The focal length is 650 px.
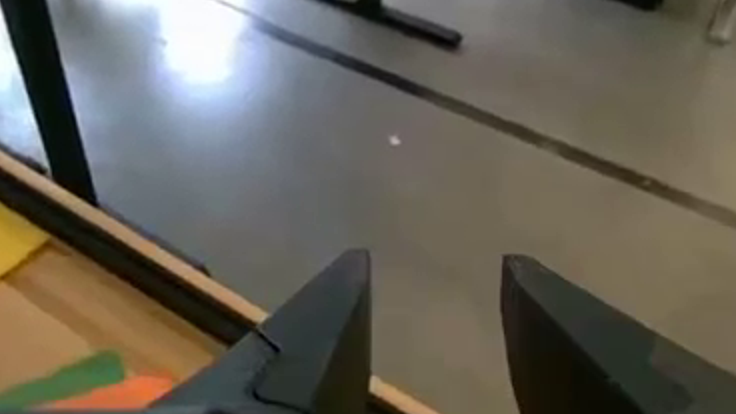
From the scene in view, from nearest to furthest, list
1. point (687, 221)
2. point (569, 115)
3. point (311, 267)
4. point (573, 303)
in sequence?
point (573, 303), point (311, 267), point (687, 221), point (569, 115)

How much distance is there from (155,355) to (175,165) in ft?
4.67

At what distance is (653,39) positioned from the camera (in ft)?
8.91

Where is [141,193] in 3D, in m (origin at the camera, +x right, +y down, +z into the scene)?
(-0.611, -0.039, 1.758)

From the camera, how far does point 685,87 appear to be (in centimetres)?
245.7

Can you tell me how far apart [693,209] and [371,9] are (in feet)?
4.56

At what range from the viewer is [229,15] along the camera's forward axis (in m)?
2.48

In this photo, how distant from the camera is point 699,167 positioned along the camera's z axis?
2.11 metres

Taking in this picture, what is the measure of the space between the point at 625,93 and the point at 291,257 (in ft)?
4.83

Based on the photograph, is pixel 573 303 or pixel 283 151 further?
pixel 283 151

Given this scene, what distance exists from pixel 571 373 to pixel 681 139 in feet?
7.86

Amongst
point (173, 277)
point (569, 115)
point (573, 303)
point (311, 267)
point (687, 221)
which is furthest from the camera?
point (569, 115)

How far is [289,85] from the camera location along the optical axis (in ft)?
7.16

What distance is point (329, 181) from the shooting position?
6.128 ft

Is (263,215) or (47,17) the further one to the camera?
(263,215)

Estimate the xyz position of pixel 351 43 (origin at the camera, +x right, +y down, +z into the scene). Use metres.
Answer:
(-0.064, -0.618, 2.414)

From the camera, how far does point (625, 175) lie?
2030mm

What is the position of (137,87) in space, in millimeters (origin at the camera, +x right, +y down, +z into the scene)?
(-750, -391, 2099)

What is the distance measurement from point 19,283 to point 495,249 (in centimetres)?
135.9

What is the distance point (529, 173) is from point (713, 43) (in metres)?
1.42

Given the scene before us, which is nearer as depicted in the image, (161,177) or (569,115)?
(161,177)

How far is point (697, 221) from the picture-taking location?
191.3 cm

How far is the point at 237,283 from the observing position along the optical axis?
157.4 centimetres
